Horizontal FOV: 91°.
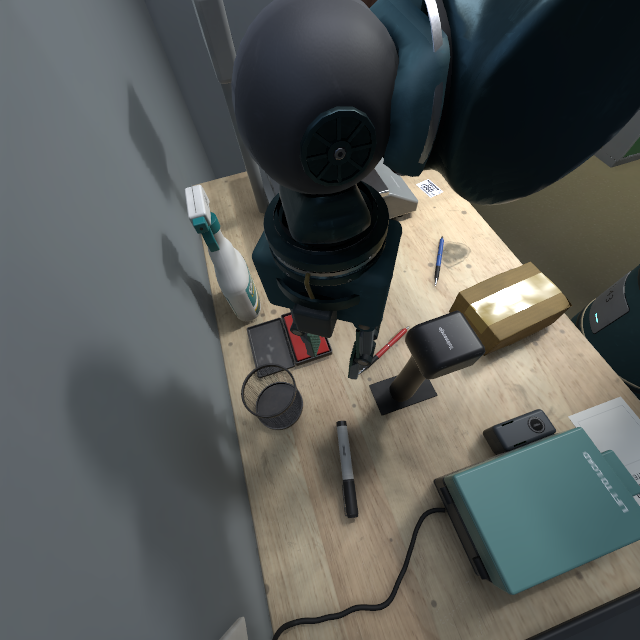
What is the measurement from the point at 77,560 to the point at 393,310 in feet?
1.829

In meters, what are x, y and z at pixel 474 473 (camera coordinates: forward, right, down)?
(0.384, 0.190, 0.189)

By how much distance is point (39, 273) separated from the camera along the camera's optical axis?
20.2cm

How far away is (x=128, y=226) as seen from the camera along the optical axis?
0.364m

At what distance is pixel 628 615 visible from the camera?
1.242 feet

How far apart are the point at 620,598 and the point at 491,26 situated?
0.616 m

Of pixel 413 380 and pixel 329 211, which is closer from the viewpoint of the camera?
pixel 329 211

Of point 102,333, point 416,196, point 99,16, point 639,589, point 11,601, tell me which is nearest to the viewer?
point 11,601

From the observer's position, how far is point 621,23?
0.115 meters

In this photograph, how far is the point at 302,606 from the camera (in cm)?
41.4

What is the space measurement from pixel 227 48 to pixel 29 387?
0.494 m

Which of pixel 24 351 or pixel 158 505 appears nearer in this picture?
pixel 24 351

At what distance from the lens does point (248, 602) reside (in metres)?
0.365

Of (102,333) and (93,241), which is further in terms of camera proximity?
(93,241)

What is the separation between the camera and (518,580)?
332 millimetres

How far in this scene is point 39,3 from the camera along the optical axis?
32.0cm

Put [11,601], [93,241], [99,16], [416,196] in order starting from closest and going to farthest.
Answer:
[11,601] < [93,241] < [99,16] < [416,196]

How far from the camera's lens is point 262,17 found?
5.06 inches

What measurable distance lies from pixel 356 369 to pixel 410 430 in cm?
20.1

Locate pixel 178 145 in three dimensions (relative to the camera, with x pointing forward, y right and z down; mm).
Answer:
(879, -398, -491)

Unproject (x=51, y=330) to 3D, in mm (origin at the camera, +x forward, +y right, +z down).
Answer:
(197, -169, 7)

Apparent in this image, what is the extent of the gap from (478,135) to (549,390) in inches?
21.33

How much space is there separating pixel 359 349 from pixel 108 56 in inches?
23.94
